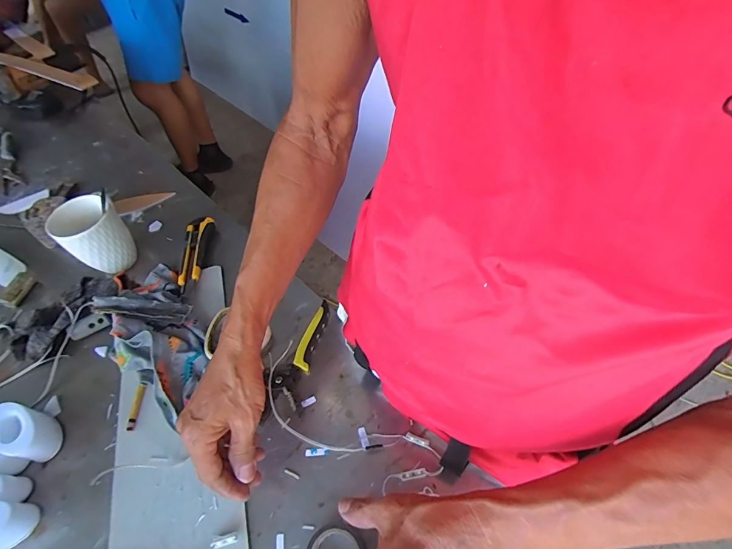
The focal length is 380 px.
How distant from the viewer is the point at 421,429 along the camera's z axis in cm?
43.6

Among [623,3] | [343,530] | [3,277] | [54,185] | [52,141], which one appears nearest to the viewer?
[623,3]

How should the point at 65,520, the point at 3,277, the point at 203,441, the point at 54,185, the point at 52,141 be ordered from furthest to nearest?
the point at 52,141
the point at 54,185
the point at 3,277
the point at 65,520
the point at 203,441

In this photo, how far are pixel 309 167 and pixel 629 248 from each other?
0.289 metres

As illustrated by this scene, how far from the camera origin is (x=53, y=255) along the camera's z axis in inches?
25.19

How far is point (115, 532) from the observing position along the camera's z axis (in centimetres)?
39.3

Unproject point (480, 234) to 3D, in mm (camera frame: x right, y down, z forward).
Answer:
(71, -25, 237)

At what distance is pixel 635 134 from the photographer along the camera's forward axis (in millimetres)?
148

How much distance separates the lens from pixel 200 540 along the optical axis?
386 mm

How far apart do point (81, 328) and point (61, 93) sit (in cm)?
74.9

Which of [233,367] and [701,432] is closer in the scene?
[701,432]

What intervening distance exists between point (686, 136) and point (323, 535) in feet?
1.357

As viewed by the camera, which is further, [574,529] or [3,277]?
[3,277]

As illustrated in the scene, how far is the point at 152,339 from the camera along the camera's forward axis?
0.460 meters

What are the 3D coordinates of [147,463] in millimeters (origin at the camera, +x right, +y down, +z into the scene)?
(-242, 209, 426)

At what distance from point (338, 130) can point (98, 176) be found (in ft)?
2.012

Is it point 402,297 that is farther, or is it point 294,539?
point 294,539

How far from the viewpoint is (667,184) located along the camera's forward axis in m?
0.152

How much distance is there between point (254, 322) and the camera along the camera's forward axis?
36.1cm

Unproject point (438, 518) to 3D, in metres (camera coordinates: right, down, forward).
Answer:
(0.055, 0.185, 0.291)

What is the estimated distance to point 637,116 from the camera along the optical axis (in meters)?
0.144

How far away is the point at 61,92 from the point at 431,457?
1.161 meters

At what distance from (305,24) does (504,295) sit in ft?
0.784
